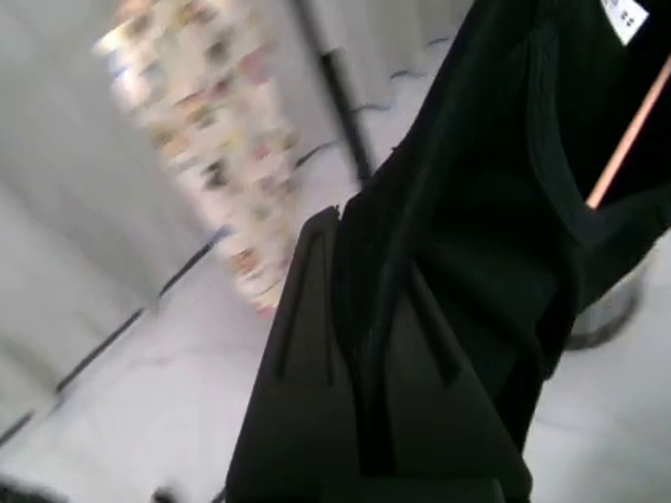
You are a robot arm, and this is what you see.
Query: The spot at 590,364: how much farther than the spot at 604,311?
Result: 16.4 cm
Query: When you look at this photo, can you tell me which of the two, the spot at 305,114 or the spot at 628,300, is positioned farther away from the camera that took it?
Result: The spot at 305,114
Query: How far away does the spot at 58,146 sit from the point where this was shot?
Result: 119.5 cm
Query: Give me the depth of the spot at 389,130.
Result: 174.3 cm
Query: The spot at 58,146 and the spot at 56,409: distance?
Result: 75.1 cm
